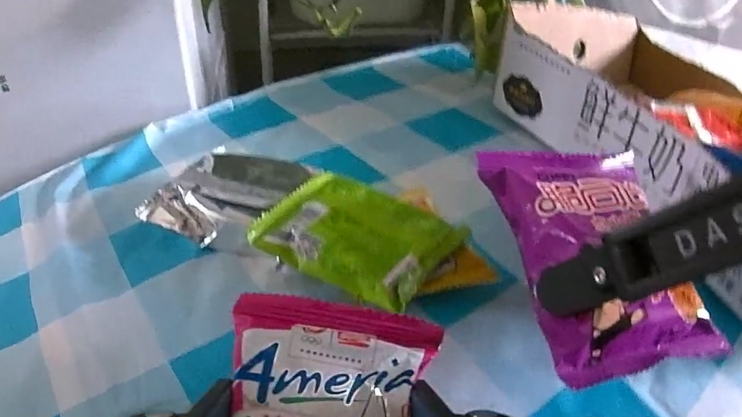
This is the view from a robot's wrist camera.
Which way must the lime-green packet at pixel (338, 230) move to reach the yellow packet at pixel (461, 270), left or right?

right

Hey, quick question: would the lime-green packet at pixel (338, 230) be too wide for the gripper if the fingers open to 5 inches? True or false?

false

